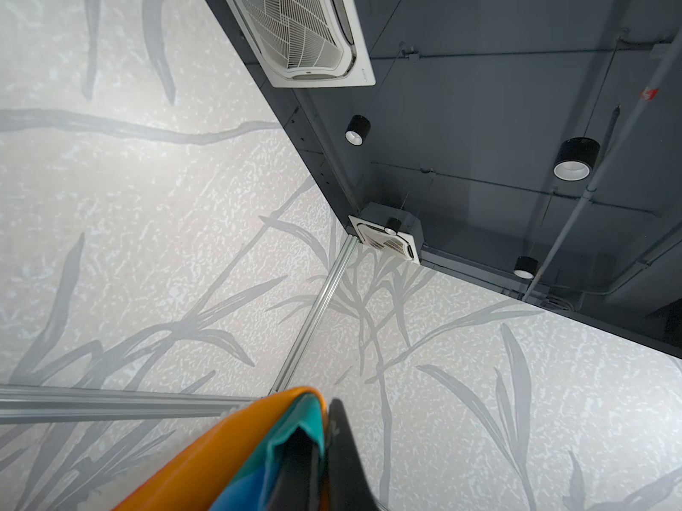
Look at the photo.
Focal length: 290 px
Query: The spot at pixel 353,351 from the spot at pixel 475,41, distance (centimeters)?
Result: roughly 245.4 cm
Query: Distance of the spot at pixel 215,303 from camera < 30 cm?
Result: no
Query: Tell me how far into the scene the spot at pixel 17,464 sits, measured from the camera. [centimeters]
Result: The camera is 36.4 cm from the spot at pixel 17,464.
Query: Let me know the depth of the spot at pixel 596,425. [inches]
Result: Depth: 25.3 in.
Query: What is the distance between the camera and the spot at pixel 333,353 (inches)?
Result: It's 34.3 in away.
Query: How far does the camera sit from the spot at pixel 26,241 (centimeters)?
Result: Somewhere near 30.9 cm.
